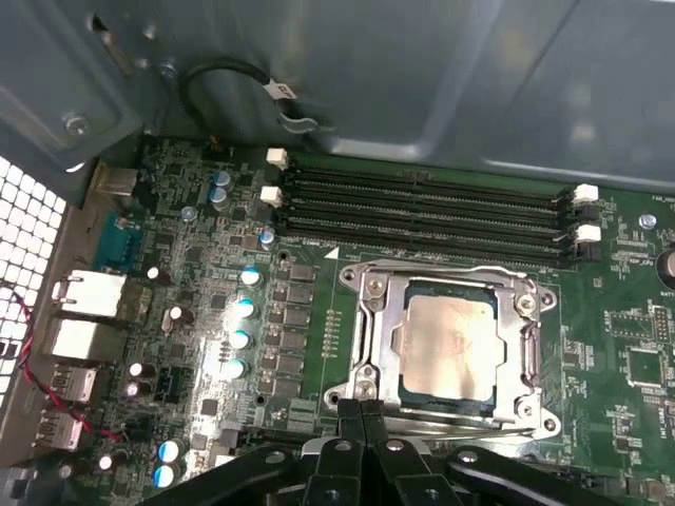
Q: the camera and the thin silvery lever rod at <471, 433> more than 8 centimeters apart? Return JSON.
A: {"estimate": true}
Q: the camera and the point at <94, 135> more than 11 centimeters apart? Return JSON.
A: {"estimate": true}
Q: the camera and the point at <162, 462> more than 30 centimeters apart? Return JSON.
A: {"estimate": false}
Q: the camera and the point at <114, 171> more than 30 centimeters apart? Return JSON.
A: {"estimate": false}
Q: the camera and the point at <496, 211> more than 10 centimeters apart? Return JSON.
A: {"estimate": true}
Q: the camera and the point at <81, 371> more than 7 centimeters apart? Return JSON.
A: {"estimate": true}
